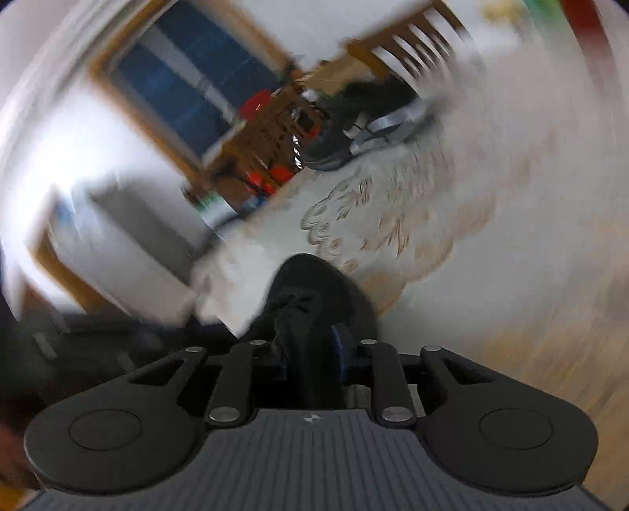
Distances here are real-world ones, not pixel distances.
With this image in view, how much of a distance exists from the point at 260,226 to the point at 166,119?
2.13 metres

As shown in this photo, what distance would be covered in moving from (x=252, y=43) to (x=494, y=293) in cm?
260.1

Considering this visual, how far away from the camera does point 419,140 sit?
42.6 cm

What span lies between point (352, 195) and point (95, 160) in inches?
98.10

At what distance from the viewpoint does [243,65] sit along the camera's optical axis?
81.04 inches

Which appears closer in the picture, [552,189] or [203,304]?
[552,189]

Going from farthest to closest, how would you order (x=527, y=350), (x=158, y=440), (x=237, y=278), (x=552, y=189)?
1. (x=237, y=278)
2. (x=552, y=189)
3. (x=527, y=350)
4. (x=158, y=440)

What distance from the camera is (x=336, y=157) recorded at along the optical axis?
54.8 cm

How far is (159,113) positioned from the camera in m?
2.04

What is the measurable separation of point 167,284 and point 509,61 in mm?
2194

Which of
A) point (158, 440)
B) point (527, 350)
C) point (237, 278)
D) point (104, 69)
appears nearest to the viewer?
point (158, 440)

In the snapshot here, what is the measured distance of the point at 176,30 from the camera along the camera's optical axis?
173.5 centimetres

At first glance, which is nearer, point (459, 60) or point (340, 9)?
point (459, 60)

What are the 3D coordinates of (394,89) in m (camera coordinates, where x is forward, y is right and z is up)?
(0.414, 0.134, 0.275)

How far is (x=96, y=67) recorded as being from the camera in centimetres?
153.4

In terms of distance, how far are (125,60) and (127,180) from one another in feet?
3.63

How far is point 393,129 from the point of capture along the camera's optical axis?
17.40 inches

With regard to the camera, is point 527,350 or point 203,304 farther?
point 203,304

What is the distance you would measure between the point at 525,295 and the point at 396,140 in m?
0.36

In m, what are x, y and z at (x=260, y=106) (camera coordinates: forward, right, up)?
(2.031, -0.407, 1.162)

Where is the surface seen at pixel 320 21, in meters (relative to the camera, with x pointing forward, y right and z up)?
(1.566, 0.056, 1.647)

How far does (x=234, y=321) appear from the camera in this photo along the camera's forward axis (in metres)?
0.44

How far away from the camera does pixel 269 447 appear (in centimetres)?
4.6
